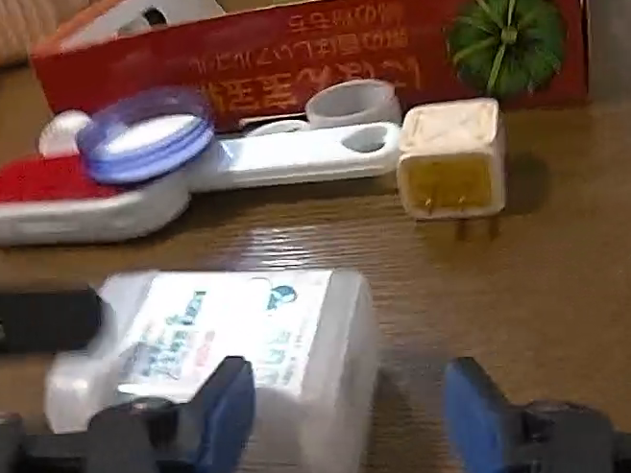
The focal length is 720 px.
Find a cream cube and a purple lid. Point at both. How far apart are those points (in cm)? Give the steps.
Cream cube: pixel (452, 142), depth ~ 27.4 cm
Purple lid: pixel (148, 133), depth ~ 32.6 cm
Offset across the image ~ 13.4 cm
Depth offset = 32.6 - 27.4 = 5.2 cm
Distance = sqrt(offset across the image**2 + depth offset**2) = sqrt(13.4**2 + 5.2**2) = 14.4 cm
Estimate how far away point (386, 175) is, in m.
0.33
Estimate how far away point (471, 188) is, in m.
0.28
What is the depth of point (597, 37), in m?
0.42
